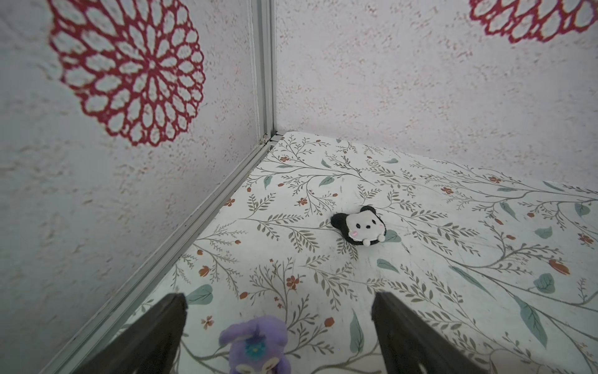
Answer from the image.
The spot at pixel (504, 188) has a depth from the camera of 30 cm.
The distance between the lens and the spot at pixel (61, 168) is 19 cm.
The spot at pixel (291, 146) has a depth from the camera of 40 cm.
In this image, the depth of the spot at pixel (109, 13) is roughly 19 cm.
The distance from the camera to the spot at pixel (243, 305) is 20 cm.
